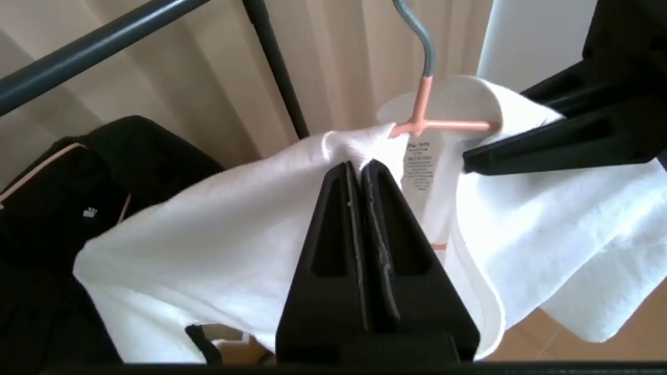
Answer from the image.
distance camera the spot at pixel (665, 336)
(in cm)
101.0 centimeters.
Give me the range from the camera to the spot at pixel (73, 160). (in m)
0.402 meters.
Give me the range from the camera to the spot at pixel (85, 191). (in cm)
42.0 centimeters.
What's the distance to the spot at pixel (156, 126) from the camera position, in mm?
523 millimeters.
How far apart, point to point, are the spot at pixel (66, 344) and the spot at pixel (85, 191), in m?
0.177 meters.
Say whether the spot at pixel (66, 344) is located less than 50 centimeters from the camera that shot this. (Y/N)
Y.
